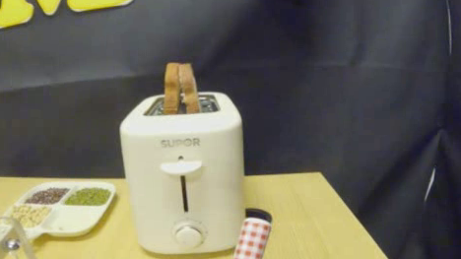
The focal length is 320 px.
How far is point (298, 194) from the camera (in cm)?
49.9
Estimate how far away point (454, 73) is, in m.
0.597
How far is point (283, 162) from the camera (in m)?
0.684
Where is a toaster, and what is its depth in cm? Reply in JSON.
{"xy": [183, 146], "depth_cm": 28.5}
